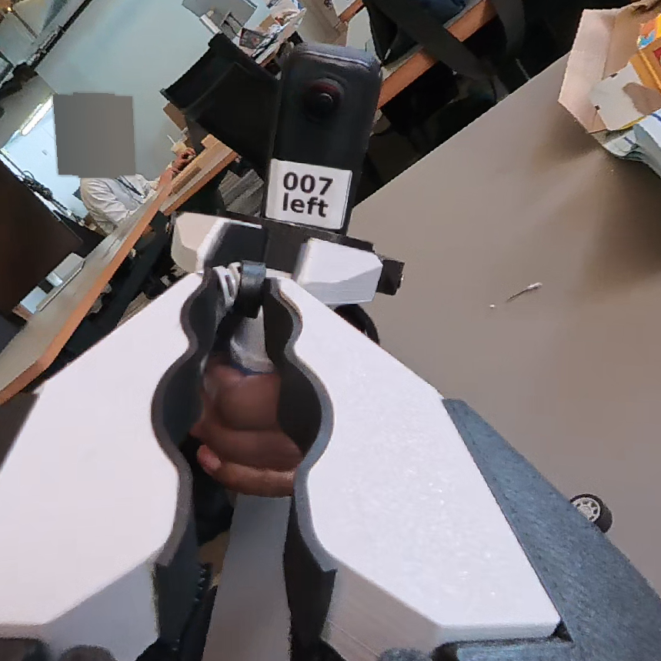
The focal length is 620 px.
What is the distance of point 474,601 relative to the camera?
7.0 cm

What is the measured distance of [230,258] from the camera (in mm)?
198

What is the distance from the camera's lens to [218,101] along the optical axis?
150.1 cm

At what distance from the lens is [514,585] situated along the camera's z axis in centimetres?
7.2

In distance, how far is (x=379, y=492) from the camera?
81mm

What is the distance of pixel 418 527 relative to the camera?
7.7cm

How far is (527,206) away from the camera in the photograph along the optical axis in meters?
0.427

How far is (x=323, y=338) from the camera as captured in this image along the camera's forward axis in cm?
11.0

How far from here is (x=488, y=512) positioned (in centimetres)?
8.1

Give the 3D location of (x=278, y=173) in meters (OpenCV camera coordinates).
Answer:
(-0.027, -0.076, 0.298)
